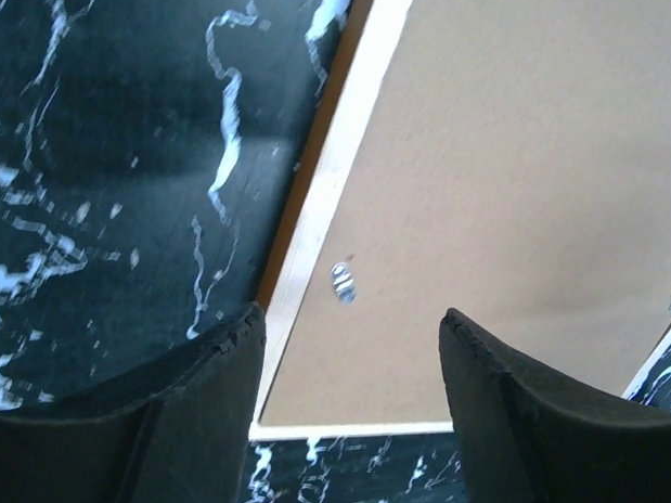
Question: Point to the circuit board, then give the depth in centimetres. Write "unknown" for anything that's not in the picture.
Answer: unknown

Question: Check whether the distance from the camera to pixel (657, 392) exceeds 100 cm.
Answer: No

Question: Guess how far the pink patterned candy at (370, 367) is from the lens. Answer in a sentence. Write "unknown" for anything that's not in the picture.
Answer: unknown

